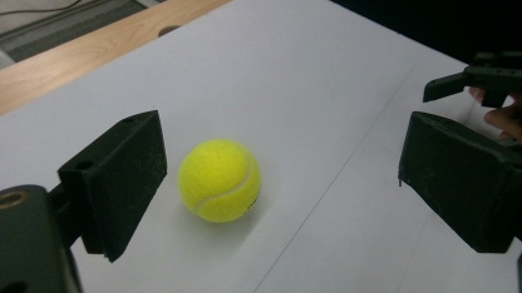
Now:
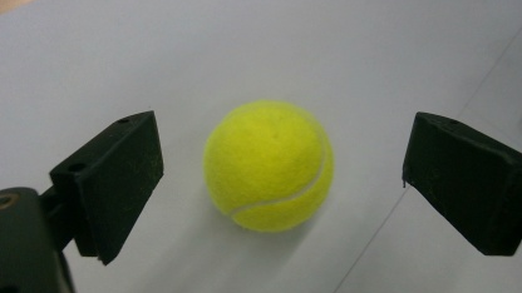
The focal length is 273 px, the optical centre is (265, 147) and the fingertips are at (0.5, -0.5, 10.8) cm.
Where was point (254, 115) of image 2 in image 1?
[206, 147]
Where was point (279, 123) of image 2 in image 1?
[220, 149]
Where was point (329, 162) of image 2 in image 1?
[255, 172]
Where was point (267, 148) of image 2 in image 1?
[213, 164]
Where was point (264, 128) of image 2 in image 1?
[212, 153]
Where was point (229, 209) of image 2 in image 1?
[194, 205]
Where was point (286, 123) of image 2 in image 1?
[225, 149]
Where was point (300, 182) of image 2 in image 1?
[234, 182]
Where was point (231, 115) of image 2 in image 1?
[194, 149]
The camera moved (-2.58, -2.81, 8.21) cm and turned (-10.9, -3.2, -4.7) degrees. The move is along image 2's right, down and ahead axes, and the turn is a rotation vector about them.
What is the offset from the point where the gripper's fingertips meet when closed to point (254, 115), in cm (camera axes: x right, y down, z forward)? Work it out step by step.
Same point in image 1: (206, 147)
Lens distortion: small
With the camera's turn undone = (206, 147) rotated by (10.9, 3.2, 4.7) degrees = (223, 90)
Disparity in x = 223 - 254 = -31 px
Pixels from centre = 223 - 265 = -42 px
Depth = (focal length * move right - pixels from centre * move ahead) / disparity = (273 * (-2.58) - (-42) * 8.21) / (-31) = (-704.34 - (-344.82)) / (-31) = -359.52 / (-31) = 11.6 cm
Right of the camera = (x - centre x) * depth / focal length = (254 - 265) * 11.6 / 273 = -0.5 cm
Down from the camera = (y - centre y) * depth / focal length = (115 - 147) * 11.6 / 273 = -1.4 cm
From the fingertips = (right, down, depth) - fingertips = (-0.5, -1.4, 11.6) - (0.5, -0.5, 10.8) = (-1.0, -0.9, 0.8) cm
Between the fingers? maybe
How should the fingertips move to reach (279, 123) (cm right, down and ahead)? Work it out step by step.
Same point in image 1: (220, 149)
Lens distortion: small
With the camera's turn undone = (220, 149) rotated by (10.9, 3.2, 4.7) degrees = (237, 94)
Disparity in x = 237 - 279 = -42 px
Pixels from centre = 237 - 265 = -28 px
Depth = (focal length * move right - pixels from centre * move ahead) / disparity = (273 * (-2.58) - (-28) * 8.21) / (-42) = (-704.34 - (-229.88)) / (-42) = -474.46 / (-42) = 11.3 cm
Right of the camera = (x - centre x) * depth / focal length = (279 - 265) * 11.3 / 273 = 0.6 cm
Down from the camera = (y - centre y) * depth / focal length = (123 - 147) * 11.3 / 273 = -1.0 cm
From the fingertips = (right, down, depth) - fingertips = (0.6, -1.0, 11.3) - (0.5, -0.5, 10.8) = (0.1, -0.5, 0.5) cm
Between the fingers? maybe
